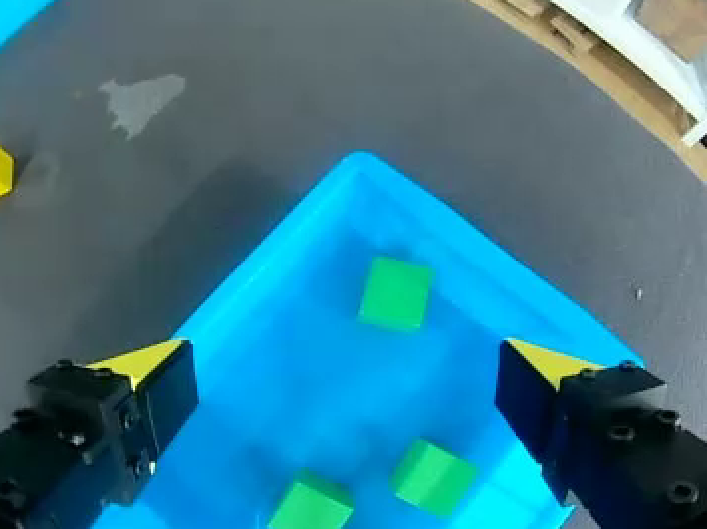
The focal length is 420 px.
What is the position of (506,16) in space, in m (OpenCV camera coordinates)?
(0.533, -0.838, 1.196)

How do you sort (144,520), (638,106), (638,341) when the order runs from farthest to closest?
1. (638,106)
2. (638,341)
3. (144,520)

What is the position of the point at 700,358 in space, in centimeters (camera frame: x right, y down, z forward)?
(24.0, 7.9, 21.7)

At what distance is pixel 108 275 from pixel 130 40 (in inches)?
7.89

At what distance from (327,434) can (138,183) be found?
192mm

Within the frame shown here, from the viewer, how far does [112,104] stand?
0.860 feet

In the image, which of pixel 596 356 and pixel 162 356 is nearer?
pixel 162 356

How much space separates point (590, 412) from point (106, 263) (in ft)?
0.85

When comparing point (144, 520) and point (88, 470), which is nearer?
point (88, 470)

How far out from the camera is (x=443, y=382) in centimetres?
21.6

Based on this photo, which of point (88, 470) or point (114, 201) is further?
point (114, 201)

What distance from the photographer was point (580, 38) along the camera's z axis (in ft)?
3.69

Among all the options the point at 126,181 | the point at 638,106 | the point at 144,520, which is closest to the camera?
the point at 144,520

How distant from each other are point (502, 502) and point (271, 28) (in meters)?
0.36

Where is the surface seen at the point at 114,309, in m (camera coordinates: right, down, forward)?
(-0.144, 0.032, 0.226)

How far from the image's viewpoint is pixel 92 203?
0.794 feet

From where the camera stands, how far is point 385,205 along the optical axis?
18.6 cm

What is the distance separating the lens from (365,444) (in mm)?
208

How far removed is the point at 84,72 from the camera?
27.0cm

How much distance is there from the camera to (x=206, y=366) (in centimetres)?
20.2

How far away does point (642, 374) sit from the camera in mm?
72

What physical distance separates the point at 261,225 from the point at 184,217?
0.05 m

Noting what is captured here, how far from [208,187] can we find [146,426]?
0.20m
